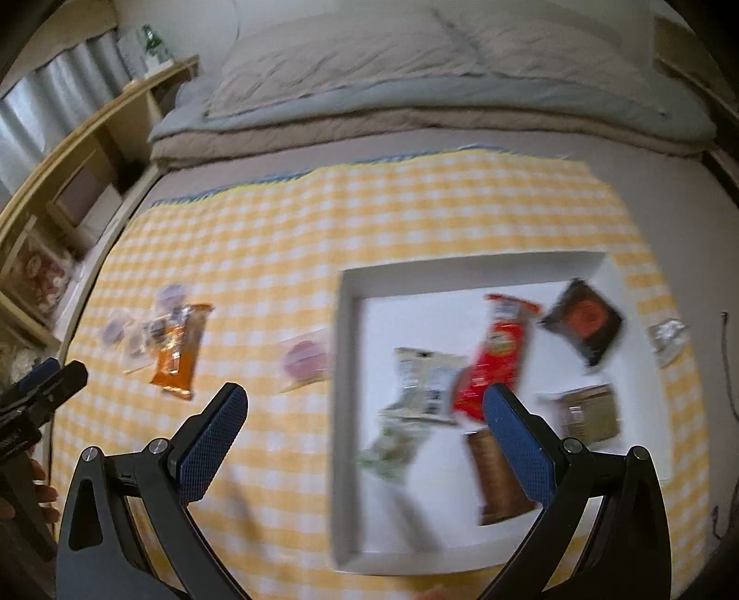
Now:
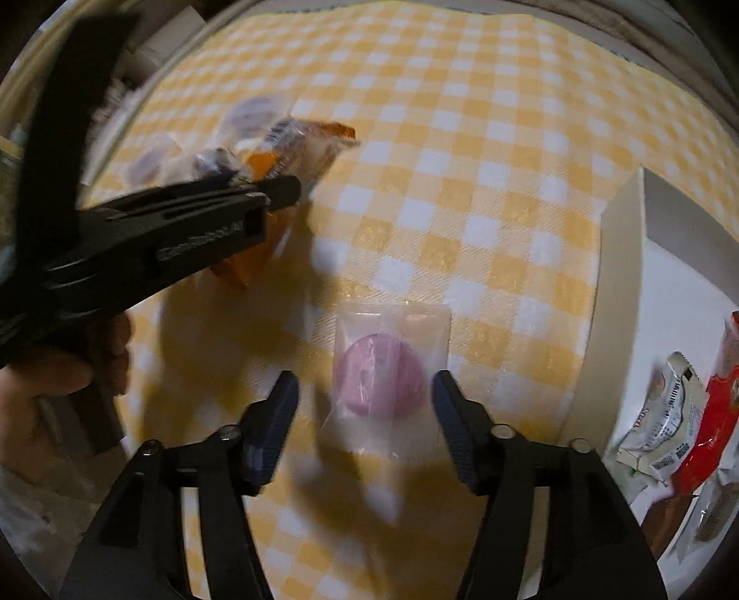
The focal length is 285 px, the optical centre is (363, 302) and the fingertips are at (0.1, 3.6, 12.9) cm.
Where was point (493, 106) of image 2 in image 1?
[291, 263]
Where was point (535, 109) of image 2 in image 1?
[315, 253]
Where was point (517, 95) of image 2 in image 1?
[305, 247]
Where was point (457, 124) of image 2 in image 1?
[272, 283]
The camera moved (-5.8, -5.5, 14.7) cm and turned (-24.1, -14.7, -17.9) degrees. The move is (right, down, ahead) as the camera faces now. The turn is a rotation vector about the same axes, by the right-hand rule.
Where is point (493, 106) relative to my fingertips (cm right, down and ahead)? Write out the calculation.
Same point in image 1: (291, 263)
Lens distortion: too large to triangulate
Depth ≈ 16.1 cm
Right of the camera ≈ 9.9 cm
Down from the camera ≈ -14.9 cm
From the fingertips = (right, down, depth) − fingertips = (9.9, -14.9, 16.1) − (0.1, 3.6, 12.9) = (9.8, -18.5, 3.2) cm
Would the fingertips close on that exact spot? no
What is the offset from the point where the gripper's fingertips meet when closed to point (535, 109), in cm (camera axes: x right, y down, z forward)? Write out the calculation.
Same point in image 1: (315, 253)
Lens distortion: too large to triangulate
Depth ≈ 15.0 cm
Right of the camera ≈ 13.2 cm
Down from the camera ≈ -14.8 cm
From the fingertips = (right, down, depth) − fingertips = (13.2, -14.8, 15.0) − (0.1, 3.6, 12.9) = (13.1, -18.4, 2.1) cm
Would the fingertips close on that exact spot? no
